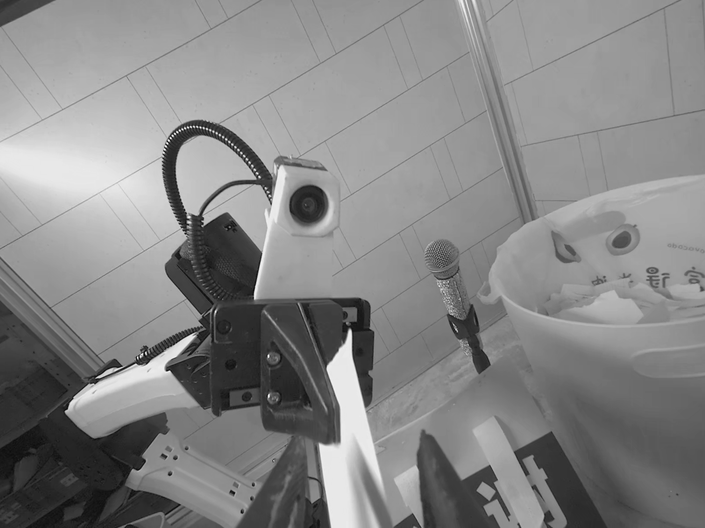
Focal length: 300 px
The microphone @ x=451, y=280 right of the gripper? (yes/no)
Yes.
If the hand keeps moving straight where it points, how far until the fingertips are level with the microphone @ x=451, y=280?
334 millimeters.
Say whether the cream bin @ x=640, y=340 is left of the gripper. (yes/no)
No.
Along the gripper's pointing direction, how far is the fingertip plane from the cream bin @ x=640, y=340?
130 millimeters.
